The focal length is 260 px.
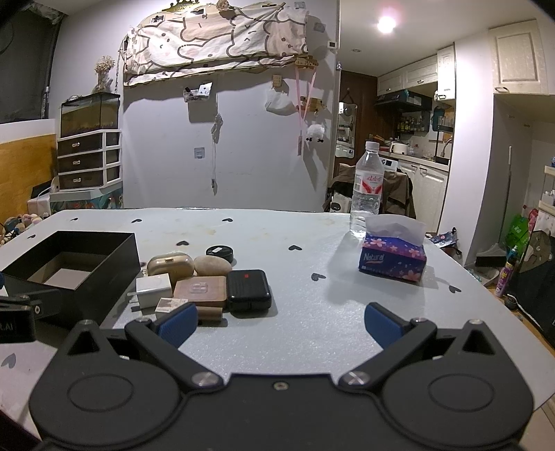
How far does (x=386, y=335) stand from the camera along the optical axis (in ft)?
0.32

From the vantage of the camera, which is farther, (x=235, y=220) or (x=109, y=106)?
(x=109, y=106)

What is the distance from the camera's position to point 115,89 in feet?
3.28

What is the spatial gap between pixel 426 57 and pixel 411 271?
2478mm

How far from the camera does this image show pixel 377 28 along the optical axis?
1.43 m

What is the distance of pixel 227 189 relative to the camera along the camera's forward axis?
50.16 inches

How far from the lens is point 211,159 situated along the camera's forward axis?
1.22 meters

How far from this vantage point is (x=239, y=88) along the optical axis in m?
1.08

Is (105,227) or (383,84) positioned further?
(383,84)

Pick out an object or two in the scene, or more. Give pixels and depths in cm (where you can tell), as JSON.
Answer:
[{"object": "brown square case", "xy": [201, 290], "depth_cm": 33.3}, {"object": "empty black box", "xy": [69, 267], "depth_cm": 36.2}, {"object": "water bottle", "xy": [368, 189]}, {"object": "black ribbed case", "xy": [248, 290], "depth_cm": 33.4}, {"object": "tan earbud case", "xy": [170, 265], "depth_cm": 35.1}, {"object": "white charger", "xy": [153, 286], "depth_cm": 31.0}]

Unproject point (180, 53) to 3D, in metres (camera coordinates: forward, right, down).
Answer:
(0.945, -0.507, -0.920)

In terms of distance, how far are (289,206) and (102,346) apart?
1279mm

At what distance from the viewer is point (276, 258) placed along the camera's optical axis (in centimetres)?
47.0

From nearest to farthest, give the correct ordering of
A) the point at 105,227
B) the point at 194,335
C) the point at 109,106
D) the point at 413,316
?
the point at 194,335, the point at 413,316, the point at 105,227, the point at 109,106

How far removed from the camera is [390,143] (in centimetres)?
278.7

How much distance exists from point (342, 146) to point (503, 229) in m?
2.42

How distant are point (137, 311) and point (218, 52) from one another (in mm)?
1200

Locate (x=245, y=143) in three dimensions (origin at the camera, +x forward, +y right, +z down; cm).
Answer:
(119.5, -18.6, -47.5)
